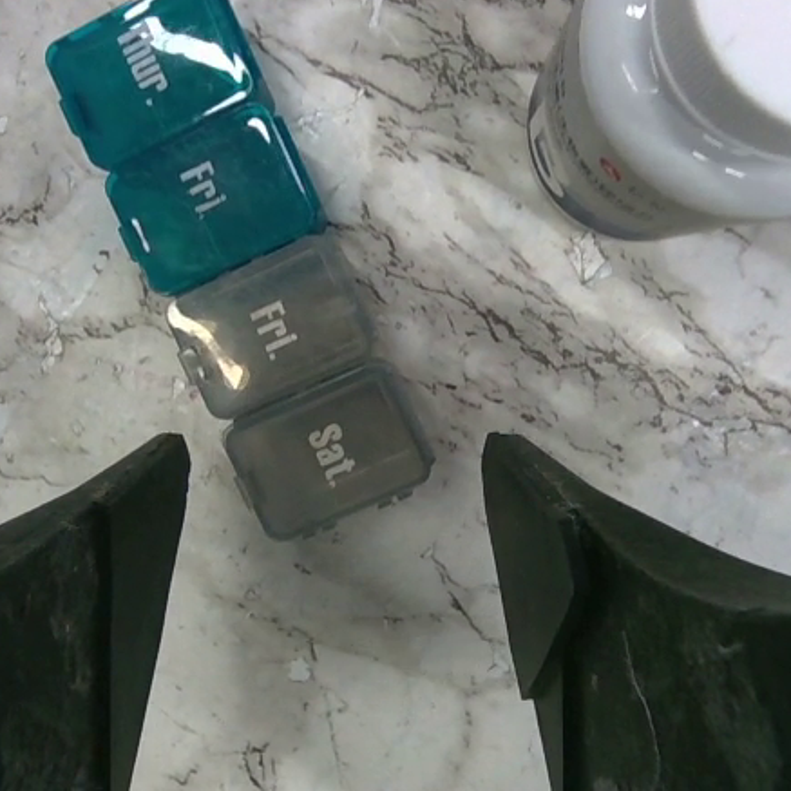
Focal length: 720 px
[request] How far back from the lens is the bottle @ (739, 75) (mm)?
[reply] That's 75 mm.
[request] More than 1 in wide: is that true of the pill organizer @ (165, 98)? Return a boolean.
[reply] True
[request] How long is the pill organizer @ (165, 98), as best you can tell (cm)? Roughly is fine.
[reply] 11 cm, roughly.
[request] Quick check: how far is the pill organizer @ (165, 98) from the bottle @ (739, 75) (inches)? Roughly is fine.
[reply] Just about 4 in.
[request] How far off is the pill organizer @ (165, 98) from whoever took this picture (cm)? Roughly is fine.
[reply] That's 14 cm.
